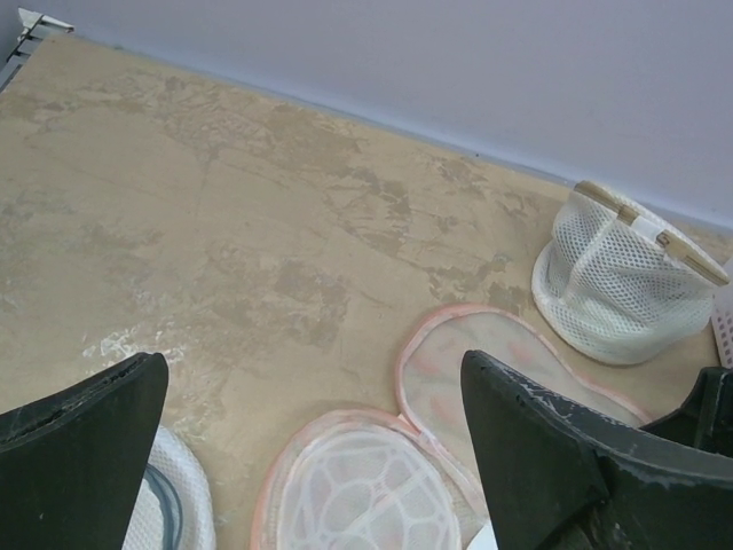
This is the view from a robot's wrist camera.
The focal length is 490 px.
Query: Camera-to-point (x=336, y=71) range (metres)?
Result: It's 0.576m away.
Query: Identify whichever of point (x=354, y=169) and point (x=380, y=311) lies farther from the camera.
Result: Point (x=354, y=169) is deeper.
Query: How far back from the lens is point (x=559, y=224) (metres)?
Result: 0.510m from the camera.
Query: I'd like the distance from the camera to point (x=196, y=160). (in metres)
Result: It's 0.506m away.
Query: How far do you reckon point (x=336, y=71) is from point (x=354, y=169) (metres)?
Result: My estimate is 0.121m.
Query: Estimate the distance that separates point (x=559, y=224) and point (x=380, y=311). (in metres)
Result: My estimate is 0.203m.
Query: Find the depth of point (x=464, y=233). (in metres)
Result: Depth: 0.558m.
